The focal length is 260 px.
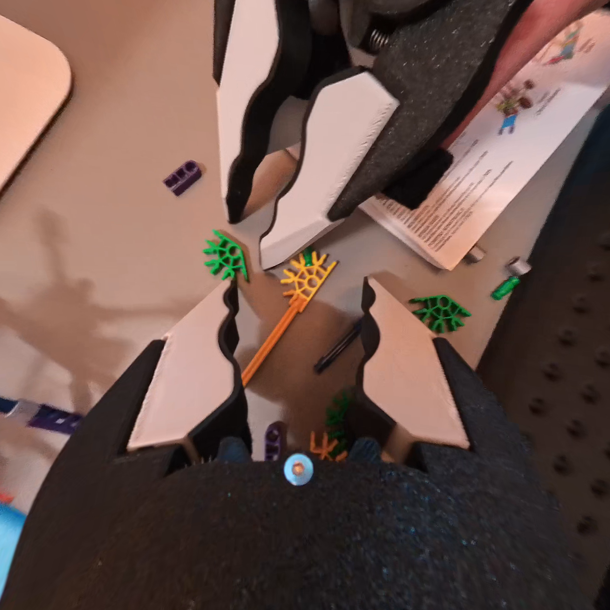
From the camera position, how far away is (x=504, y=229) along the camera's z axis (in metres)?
0.17

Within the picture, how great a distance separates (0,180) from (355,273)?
222mm

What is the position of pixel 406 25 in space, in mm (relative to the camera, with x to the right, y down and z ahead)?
(24, -66, 60)

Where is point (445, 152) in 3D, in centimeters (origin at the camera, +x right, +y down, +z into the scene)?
(5.0, -5.5, 9.2)

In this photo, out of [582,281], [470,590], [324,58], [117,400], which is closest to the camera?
[470,590]

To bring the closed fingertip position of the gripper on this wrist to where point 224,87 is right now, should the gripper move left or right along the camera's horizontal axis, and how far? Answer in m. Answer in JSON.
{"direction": "left", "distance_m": 0.033}

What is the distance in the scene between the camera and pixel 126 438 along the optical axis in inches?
2.37

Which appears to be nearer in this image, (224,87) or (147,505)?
(147,505)

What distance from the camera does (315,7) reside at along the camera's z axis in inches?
3.49

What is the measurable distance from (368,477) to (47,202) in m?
0.22

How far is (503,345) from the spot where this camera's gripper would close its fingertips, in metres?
0.12

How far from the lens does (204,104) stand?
6.61 inches

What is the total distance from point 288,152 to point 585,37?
198 mm

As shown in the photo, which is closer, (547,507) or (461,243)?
(547,507)

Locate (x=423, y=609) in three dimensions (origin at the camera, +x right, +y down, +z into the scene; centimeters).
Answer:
(1.7, 4.3, 3.6)

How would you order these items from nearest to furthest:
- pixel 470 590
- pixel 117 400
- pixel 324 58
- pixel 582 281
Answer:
pixel 470 590 < pixel 117 400 < pixel 324 58 < pixel 582 281

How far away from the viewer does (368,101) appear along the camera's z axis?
72 mm

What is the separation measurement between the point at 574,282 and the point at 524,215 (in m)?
0.05

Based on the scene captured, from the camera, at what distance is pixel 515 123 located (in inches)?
6.10

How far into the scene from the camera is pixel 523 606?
36 mm

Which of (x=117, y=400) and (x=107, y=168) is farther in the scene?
(x=107, y=168)

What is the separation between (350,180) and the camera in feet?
0.28

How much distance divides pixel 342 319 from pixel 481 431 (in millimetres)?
102

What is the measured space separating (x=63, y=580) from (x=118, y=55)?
257 millimetres

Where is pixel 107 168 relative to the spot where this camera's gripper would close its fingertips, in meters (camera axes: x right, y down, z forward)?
(-0.124, -0.070, 0.009)

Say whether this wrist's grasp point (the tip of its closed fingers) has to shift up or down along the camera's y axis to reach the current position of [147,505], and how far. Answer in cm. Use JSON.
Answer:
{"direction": "down", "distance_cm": 5.2}

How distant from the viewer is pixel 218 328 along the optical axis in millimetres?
94
